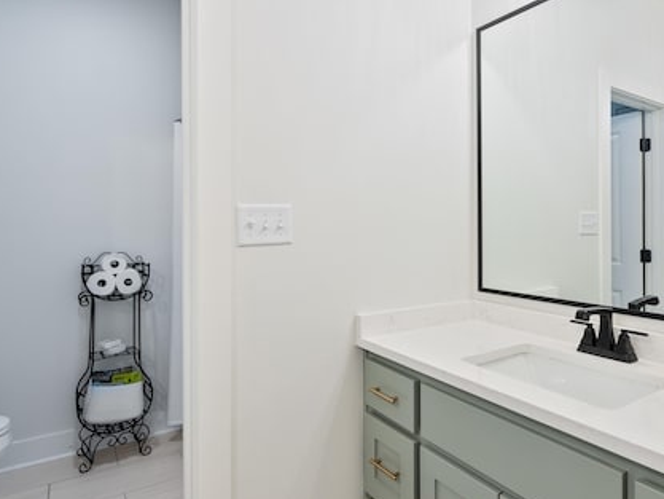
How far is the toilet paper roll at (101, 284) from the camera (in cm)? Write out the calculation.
Edge pixels: (85, 283), (115, 283)
True size ≈ 15.5 cm
Size in pixels = 115 - 85 = 30 px
Focal length ≈ 470 px
Distance = focal length · true size / size in pixels = 470 · 15.5 / 30 = 242.8 cm
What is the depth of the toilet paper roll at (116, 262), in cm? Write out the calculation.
Edge pixels: (96, 262), (131, 262)
True size ≈ 18.4 cm
Size in pixels = 131 - 96 = 35 px
Distance = focal length · true size / size in pixels = 470 · 18.4 / 35 = 247.1 cm
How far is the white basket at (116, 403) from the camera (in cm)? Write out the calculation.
Edge pixels: (83, 405), (144, 401)
True size ≈ 30.1 cm
Size in pixels = √((144 - 83)² + (405 - 401)²) = 61 px
Distance = focal length · true size / size in pixels = 470 · 30.1 / 61 = 231.9 cm
